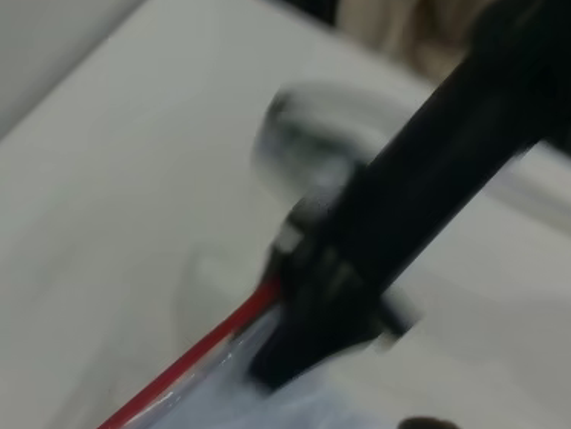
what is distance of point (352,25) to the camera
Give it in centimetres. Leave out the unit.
103.8

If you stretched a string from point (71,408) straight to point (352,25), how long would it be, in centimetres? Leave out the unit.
63.8

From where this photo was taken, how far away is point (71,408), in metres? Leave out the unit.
0.517

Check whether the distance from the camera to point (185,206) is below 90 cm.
Yes

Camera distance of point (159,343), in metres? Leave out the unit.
0.562

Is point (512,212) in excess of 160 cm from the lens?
No

